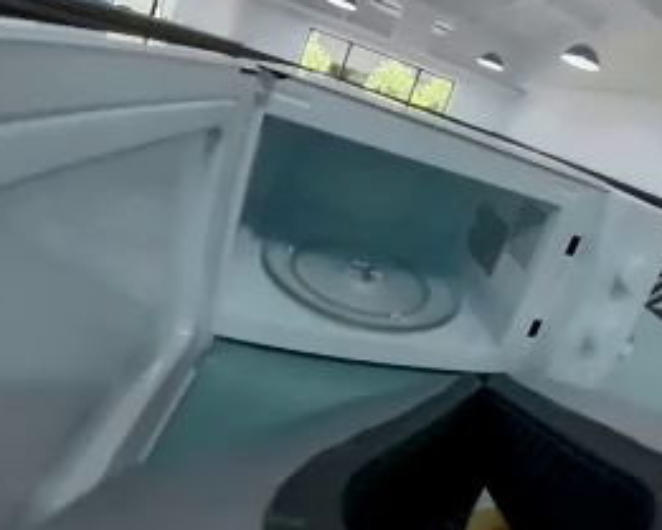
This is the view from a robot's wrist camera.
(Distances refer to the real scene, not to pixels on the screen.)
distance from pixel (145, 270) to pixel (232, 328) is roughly 5.8 inches
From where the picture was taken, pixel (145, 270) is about 9.3 inches away.
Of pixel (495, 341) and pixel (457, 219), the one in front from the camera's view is pixel (495, 341).
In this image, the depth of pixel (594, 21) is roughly 155.9 inches.
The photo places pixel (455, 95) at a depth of 231.3 inches.
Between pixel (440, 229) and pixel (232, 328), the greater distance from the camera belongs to pixel (440, 229).
